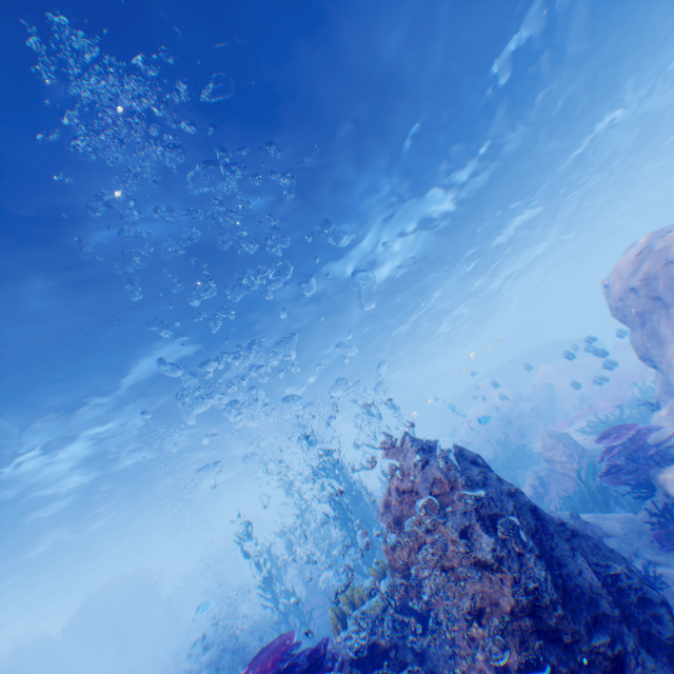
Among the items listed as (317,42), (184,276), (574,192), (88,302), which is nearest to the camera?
(317,42)

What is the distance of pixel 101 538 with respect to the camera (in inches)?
1185

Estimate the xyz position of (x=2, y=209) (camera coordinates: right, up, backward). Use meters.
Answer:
(-6.91, 2.64, -6.96)

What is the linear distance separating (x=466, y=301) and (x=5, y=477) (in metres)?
34.6

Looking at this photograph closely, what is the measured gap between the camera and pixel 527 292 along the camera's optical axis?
4812cm

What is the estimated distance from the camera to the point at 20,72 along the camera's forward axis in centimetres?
561

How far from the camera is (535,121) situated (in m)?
15.0

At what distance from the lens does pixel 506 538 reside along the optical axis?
405 cm

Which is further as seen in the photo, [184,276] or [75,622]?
[75,622]

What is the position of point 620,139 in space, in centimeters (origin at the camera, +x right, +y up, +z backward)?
(1855, 1291, -2203)

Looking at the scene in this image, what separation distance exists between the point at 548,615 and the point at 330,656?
2877 millimetres

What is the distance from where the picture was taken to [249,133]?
8484mm

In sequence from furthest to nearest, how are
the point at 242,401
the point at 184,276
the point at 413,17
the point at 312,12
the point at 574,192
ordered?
the point at 574,192, the point at 242,401, the point at 184,276, the point at 413,17, the point at 312,12

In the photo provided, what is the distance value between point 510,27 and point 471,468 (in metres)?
12.9

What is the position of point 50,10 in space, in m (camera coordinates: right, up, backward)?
(-4.48, 5.11, -5.27)

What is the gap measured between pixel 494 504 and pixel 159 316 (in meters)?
11.6

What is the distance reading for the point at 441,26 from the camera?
9.02 metres

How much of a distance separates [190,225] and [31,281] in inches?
161

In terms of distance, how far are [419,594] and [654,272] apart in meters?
9.65

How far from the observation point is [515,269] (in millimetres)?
33969

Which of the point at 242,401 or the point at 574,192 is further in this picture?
the point at 574,192

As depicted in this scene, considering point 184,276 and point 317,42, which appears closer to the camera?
point 317,42

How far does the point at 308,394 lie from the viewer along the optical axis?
29.4 meters
